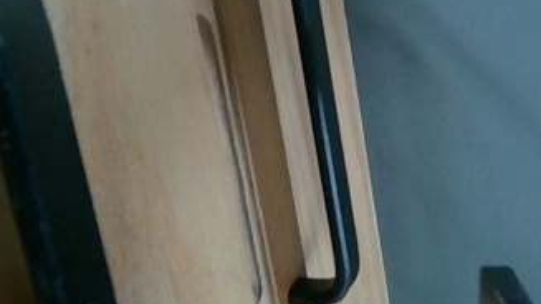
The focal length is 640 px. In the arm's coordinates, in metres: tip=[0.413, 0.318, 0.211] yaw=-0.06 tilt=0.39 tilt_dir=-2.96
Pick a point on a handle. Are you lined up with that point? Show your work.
Handle: pixel (38, 192)
Where the gripper would land: (460, 69)
Error right in the image ≈ -0.019 m
Error up in the image ≈ 0.042 m (measured in the arm's xy plane; from this camera angle, the point appears below the landing spot)
Image right, in the arm's axes = (cos(yaw), sin(yaw)) = (cos(-0.06), sin(-0.06)) = (0.998, -0.060)
Image up, in the arm's axes = (-sin(yaw), cos(yaw)) = (0.060, 0.998)
Move = error right × image right + error up × image up = -0.019 × (0.998, -0.060) + 0.042 × (0.060, 0.998) = (-0.016, 0.043) m
New position = tip + move = (0.413, 0.318) + (-0.016, 0.043) = (0.397, 0.361) m
Length of the move = √((-0.016)² + 0.043²) = 0.046 m
Lined up (within 0.02 m)? 0.046 ≥ 0.02, so no
